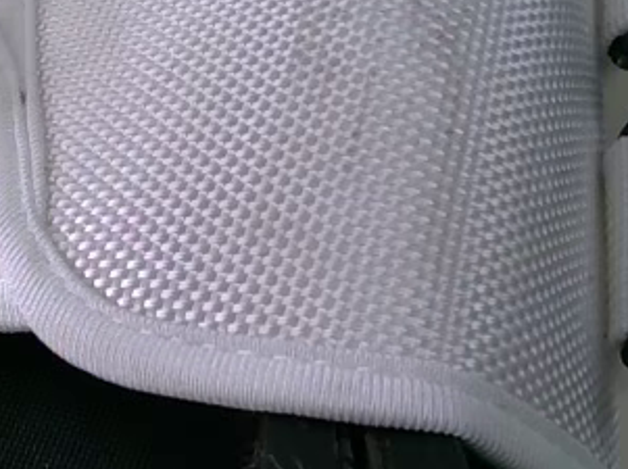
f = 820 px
1. What's the front-to-back distance from point [322, 409] to point [424, 107], relative to the camera? Use millimeters.
Point [424, 107] is 20 millimetres farther back.
2. Has point [399, 372] got more than 30 millimetres of space between it and the camera?
Yes.
3. Depth to point [188, 84], please. Use millimeters.
About 91 millimetres from the camera.
4. What's the camera's distance to point [493, 461]? Use millimeters.
About 72 millimetres.
5. How far off is point [353, 382] from whoever took this picture? Use millimeters.
It's about 70 millimetres away.
6. Distance, point [353, 382] to point [322, 409]? Use millimeters.
About 4 millimetres, straight-line.
7. how far away is point [138, 376] from the camera in this shot
Use millimeters.
76 millimetres.
8. Give the 3D distance separating point [399, 372] and point [493, 461]. Use millimeters.
It comes to 12 millimetres.
